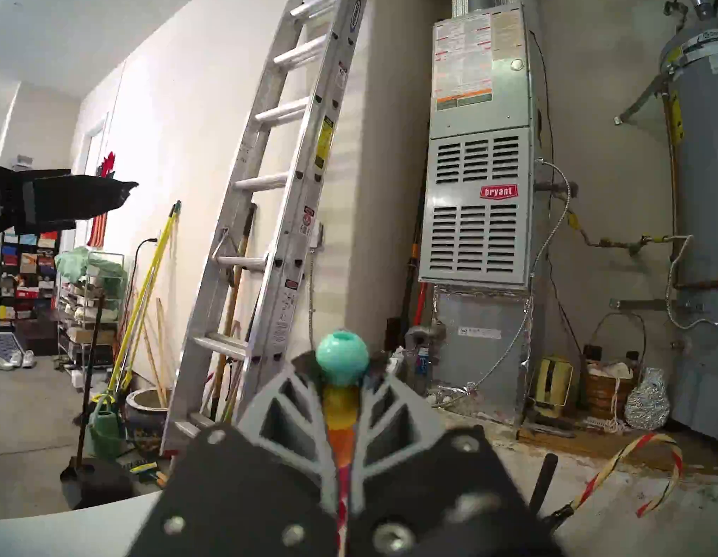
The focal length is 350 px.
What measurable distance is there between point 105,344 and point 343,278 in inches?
85.02

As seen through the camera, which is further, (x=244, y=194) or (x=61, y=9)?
(x=61, y=9)

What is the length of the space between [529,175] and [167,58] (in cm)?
279.1

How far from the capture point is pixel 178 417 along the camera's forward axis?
1.297 metres

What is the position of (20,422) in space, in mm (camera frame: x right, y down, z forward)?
(-1992, 861, 1565)

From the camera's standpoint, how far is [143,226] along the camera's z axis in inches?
89.73

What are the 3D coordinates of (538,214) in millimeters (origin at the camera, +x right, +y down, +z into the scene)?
(587, -207, 1095)

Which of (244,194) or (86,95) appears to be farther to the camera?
(86,95)

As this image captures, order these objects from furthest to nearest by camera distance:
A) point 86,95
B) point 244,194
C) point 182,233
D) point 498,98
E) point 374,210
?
point 86,95
point 182,233
point 374,210
point 244,194
point 498,98

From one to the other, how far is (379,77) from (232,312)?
4.102 ft

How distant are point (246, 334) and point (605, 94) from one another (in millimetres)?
2141

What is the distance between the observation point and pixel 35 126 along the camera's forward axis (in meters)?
3.251

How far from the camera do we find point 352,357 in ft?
0.320

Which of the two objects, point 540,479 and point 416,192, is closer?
point 540,479

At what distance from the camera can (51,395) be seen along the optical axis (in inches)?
78.01

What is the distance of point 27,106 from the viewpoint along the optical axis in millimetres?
3142

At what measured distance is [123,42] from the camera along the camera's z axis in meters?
2.697

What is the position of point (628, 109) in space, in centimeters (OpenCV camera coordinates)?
(127.7, -79.0, 141.8)

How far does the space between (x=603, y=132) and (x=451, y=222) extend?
1091 mm

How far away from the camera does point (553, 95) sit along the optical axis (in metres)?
1.663

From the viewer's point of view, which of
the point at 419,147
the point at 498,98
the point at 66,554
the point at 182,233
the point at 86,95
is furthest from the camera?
the point at 86,95

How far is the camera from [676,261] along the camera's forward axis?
1007 mm

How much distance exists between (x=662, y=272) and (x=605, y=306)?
11.44 inches
